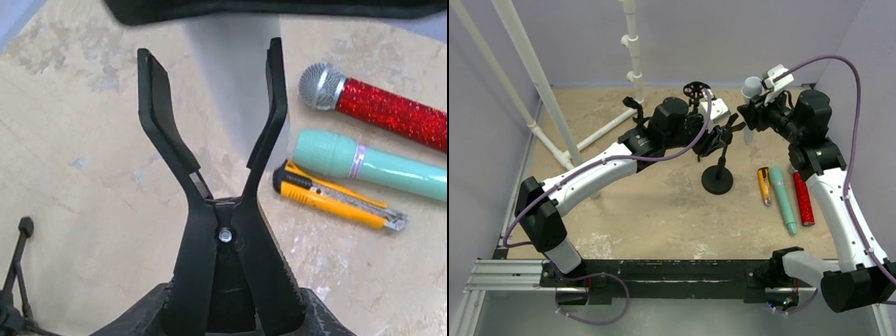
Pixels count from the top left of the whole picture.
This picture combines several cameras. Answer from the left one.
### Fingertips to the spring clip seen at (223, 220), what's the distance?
4 cm

